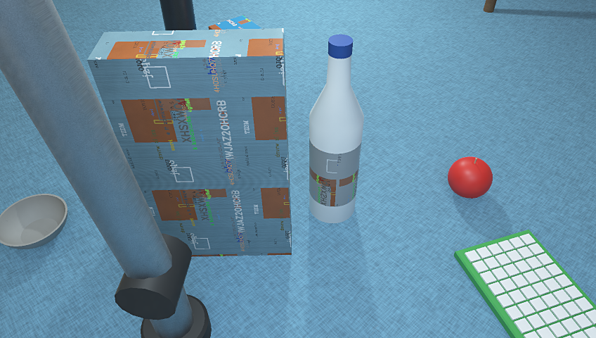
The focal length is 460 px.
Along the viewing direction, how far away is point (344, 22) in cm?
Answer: Roughly 124.5 centimeters from the viewpoint.
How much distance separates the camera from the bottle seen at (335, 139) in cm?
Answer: 61.6 centimeters, roughly.
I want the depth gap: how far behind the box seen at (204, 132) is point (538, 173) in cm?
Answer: 28.4 centimeters more distance.
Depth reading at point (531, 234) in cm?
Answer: Close to 69.8 centimeters.
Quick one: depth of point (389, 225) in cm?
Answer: The camera is 73.3 centimeters from point (389, 225).
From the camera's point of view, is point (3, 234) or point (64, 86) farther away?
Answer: Farther: point (3, 234)
